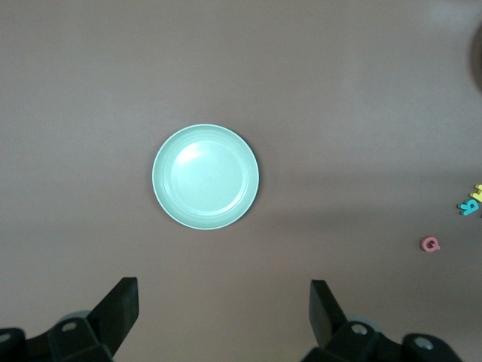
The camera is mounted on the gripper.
Not the length, the width: how wide is the mint green plate at x=205, y=170?
A. 4.8 inches
B. 7.8 inches
C. 2.9 inches
Answer:
B
